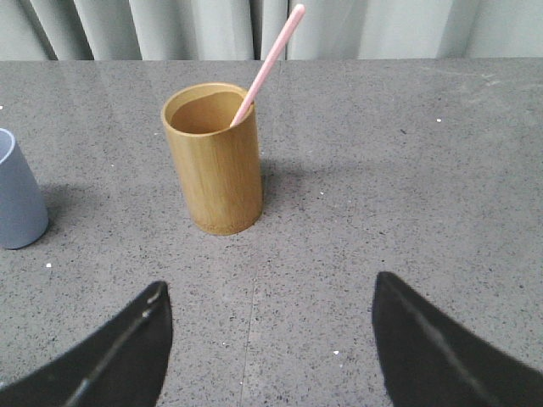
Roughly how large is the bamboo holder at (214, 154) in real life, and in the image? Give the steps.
Real size ≈ 14.8 cm
Edges: (201, 84), (237, 231)
Apparent size = √((237 - 201)² + (231 - 84)²) = 151 px
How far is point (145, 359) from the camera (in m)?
0.09
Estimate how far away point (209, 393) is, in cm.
31.9
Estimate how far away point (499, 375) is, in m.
0.07
